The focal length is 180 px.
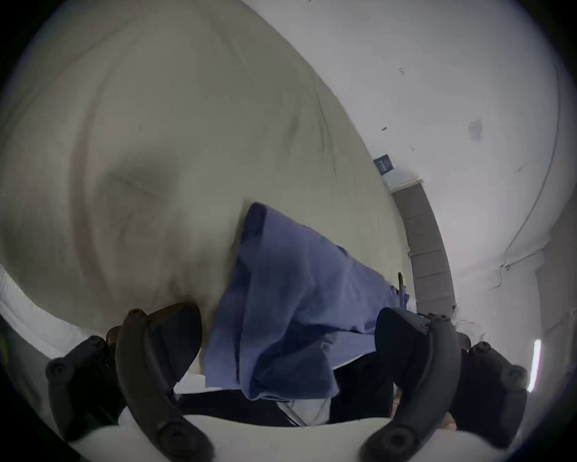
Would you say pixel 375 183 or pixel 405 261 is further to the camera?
pixel 405 261

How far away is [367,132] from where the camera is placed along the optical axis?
1.057m

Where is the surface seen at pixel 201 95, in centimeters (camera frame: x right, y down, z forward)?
(-7.1, -11.0, 10.6)

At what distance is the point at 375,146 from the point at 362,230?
1.123 meters

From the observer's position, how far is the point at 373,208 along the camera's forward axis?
512 millimetres

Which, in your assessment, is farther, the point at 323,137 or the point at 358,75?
the point at 358,75

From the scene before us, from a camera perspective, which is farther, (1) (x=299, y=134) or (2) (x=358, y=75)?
(2) (x=358, y=75)

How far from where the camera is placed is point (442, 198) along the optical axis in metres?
1.401

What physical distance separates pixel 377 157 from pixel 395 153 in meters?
0.154

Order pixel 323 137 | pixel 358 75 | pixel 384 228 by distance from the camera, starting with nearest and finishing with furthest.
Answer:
pixel 323 137 < pixel 384 228 < pixel 358 75

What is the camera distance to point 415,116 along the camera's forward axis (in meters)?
0.846

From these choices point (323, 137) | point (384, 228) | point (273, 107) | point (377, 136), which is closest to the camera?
point (273, 107)

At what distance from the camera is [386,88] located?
754 millimetres

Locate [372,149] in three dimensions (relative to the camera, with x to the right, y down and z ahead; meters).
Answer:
(0.638, -0.615, 1.166)

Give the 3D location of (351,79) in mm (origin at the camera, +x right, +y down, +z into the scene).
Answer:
(370, -888, 762)

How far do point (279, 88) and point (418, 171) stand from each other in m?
1.553

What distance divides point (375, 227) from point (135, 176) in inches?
20.80

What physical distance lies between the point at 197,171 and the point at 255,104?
0.119 m

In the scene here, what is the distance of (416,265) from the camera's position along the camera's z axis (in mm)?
983

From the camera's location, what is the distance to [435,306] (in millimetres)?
781

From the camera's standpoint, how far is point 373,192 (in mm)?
593

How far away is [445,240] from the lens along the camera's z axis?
192.0 centimetres

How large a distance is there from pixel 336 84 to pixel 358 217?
0.970 meters
